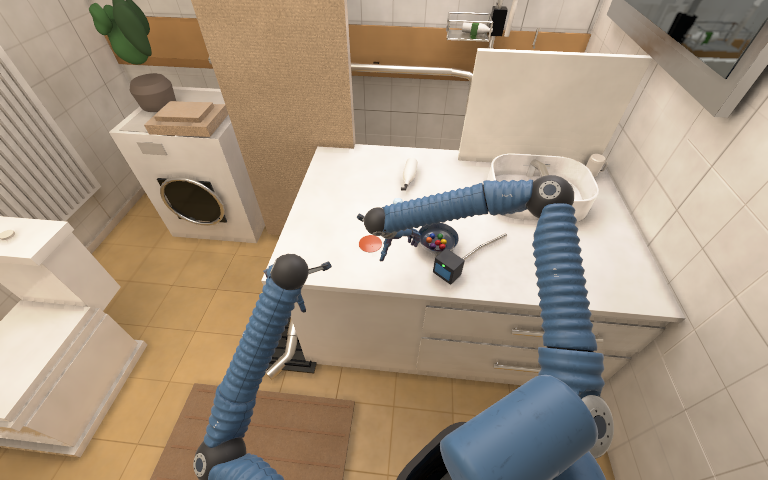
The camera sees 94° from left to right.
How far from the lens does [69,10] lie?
2261mm

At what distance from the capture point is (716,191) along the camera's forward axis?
120.8 centimetres

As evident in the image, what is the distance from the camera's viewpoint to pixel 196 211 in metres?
2.399

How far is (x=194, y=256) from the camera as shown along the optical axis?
252.0 centimetres

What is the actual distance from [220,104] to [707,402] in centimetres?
258.6

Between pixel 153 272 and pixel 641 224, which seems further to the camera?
pixel 153 272

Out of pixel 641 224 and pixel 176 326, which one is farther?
pixel 176 326

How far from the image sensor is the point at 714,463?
3.723 ft

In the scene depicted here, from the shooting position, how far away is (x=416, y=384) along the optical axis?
191.8 cm

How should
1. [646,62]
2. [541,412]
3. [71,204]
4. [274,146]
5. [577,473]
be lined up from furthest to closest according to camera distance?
[71,204]
[274,146]
[646,62]
[577,473]
[541,412]

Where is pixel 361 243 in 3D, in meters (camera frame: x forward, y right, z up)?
(1.534, -0.096, -0.015)

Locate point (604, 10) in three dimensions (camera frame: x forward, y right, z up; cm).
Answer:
(206.8, 126.4, 131.6)

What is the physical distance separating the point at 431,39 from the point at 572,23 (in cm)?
84.8

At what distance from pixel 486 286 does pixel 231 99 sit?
5.211 feet

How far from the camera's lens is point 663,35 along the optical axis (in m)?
1.441

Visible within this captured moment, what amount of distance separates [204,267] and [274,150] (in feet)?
3.226

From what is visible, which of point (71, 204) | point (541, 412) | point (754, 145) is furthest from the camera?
point (71, 204)

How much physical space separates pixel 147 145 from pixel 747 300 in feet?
8.930

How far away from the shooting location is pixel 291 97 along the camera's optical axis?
72.87 inches

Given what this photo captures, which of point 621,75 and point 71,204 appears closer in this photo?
point 621,75

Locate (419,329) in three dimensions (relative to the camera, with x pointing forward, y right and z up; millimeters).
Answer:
(1605, 158, -398)

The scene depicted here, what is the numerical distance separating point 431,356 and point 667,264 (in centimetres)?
105.5

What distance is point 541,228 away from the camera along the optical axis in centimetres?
87.6
